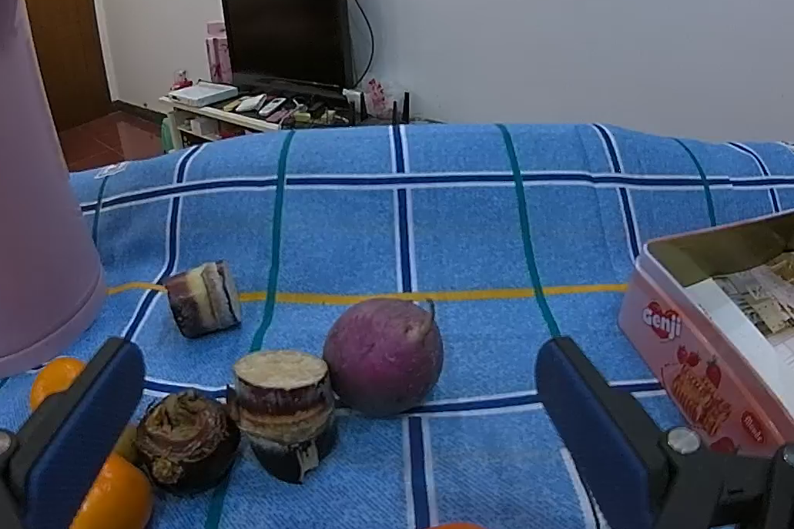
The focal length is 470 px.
(1) If a waterline drawn on the image rose steadily from its bottom edge, which of the orange at (114, 513) or the purple fruit at (383, 349) would it reach first?
Options: the purple fruit | the orange
Solution: the orange
(2) To slide the purple fruit at (383, 349) horizontally in the image until it touches the orange at (114, 513), which way does the purple fruit at (383, 349) move, right or left?
Options: left | right
Solution: left
(3) Interpolating halfway from the orange at (114, 513) toward the purple fruit at (383, 349), is the new point to the right or left of where you started?
Options: right | left
Solution: right
